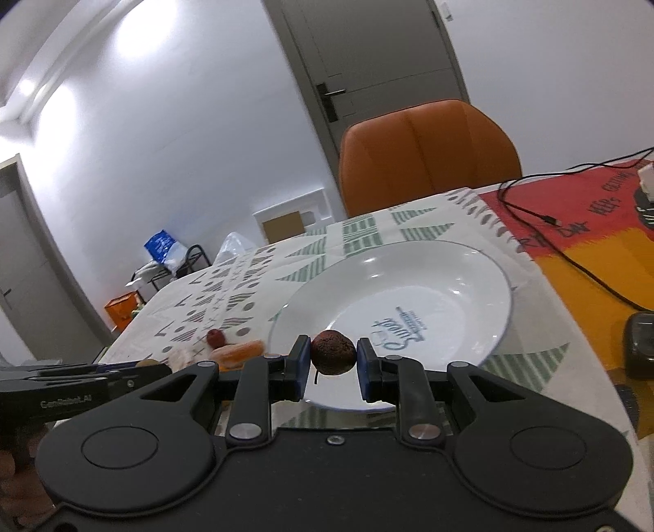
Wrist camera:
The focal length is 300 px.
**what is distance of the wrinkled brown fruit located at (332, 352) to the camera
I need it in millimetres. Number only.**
123

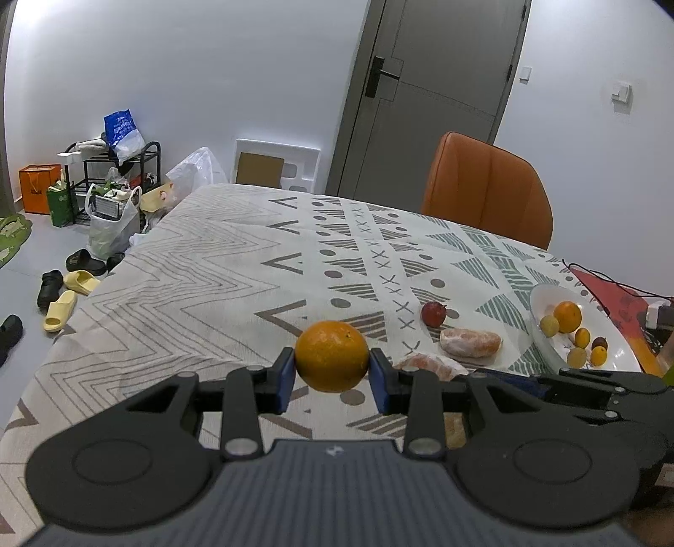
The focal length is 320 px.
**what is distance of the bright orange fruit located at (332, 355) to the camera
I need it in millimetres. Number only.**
131

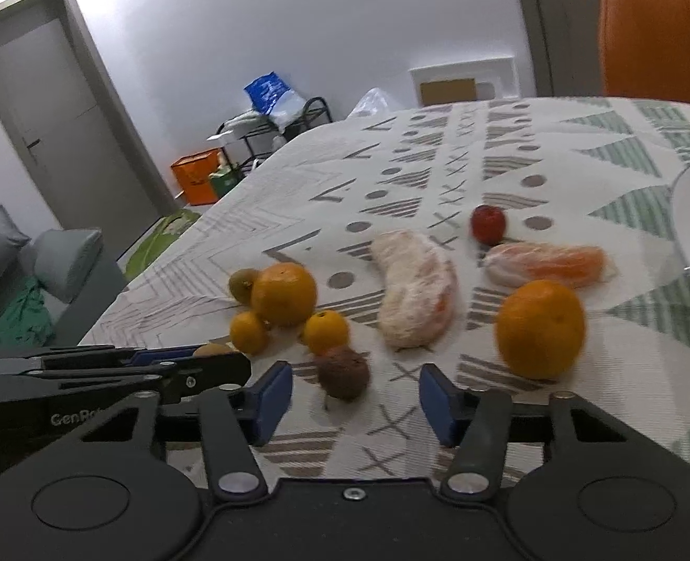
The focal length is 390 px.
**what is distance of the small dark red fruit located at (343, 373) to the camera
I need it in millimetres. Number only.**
175

